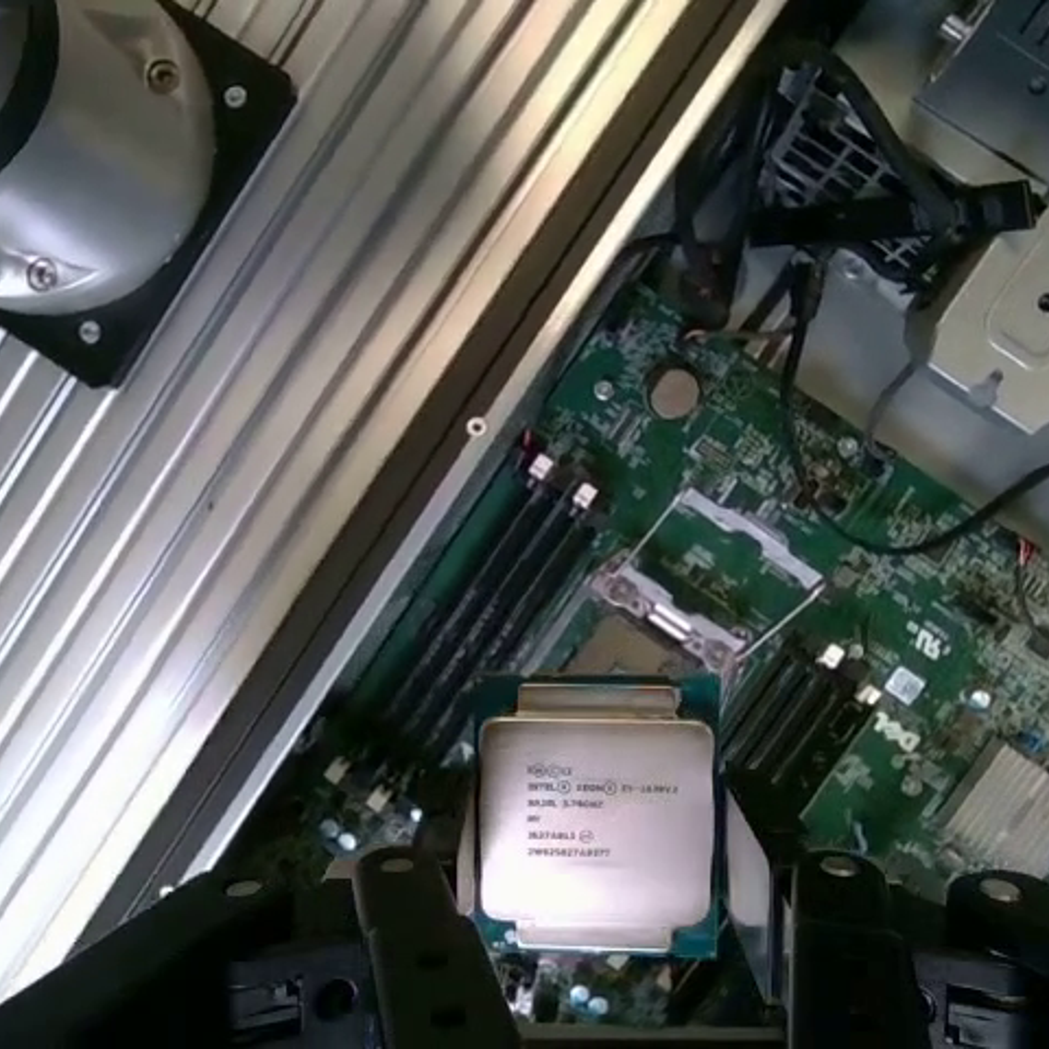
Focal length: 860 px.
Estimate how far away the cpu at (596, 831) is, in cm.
14.0
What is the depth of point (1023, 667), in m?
0.346
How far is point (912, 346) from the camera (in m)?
0.278
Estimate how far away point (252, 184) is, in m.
0.378
